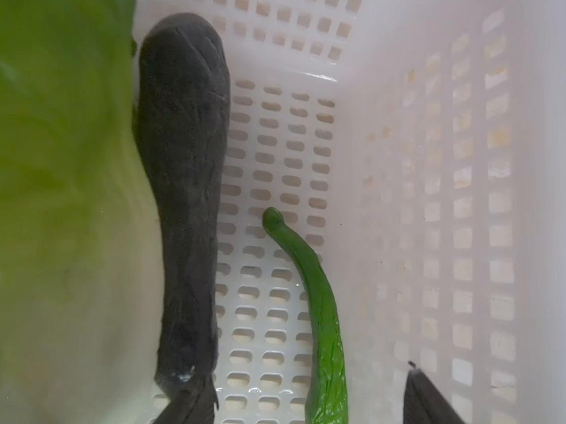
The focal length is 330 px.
(1) Camera-to-green vegetable at [320, 328] range?
Solution: 6.2 in
(2) what depth is the spot at [462, 98] at
Solution: 4.9 in
(3) If I drew a straight line from the spot at [161, 360] to the green vegetable at [320, 328], how long would it be?
Solution: 2.8 in
